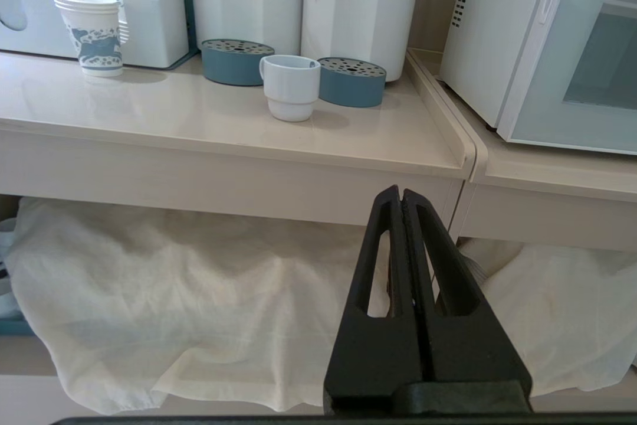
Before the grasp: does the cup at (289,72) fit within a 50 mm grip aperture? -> No.
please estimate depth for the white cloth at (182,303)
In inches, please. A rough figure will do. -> 28 in.
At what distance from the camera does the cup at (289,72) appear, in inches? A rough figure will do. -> 19 in.
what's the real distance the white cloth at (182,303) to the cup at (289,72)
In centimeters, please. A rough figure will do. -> 48 cm.
